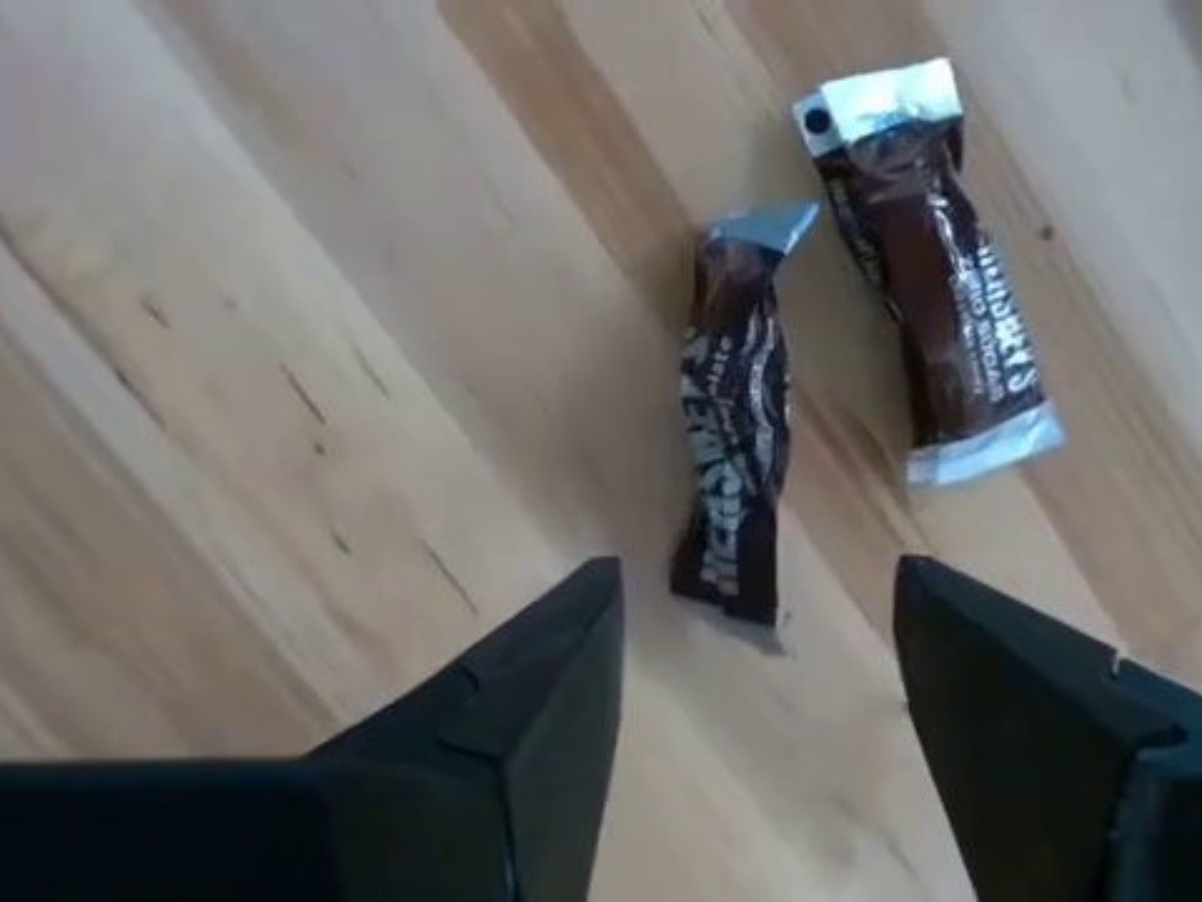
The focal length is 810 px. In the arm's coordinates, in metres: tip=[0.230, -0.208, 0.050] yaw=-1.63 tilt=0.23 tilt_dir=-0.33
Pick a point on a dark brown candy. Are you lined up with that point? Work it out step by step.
Dark brown candy: pixel (737, 362)
Spot straight below the gripper: (731, 512)
Gap right in the picture ≈ 0.000 m
Gap up in the picture ≈ 0.029 m
Picture right, in the arm's axes = (cos(yaw), sin(yaw)) = (cos(-1.63), sin(-1.63)) = (-0.059, -0.998)
Picture up, in the arm's axes = (-sin(yaw), cos(yaw)) = (0.998, -0.059)
Move = gap right × picture right + gap up × picture up = 0.000 × (-0.059, -0.998) + 0.029 × (0.998, -0.059) = (0.029, -0.002) m
Target = tip + move = (0.230, -0.208) + (0.029, -0.002) = (0.259, -0.210) m
Length of the move = √(0.029² + (-0.002)²) = 0.029 m
Lined up (within 0.02 m)? 0.029 ≥ 0.02, so no
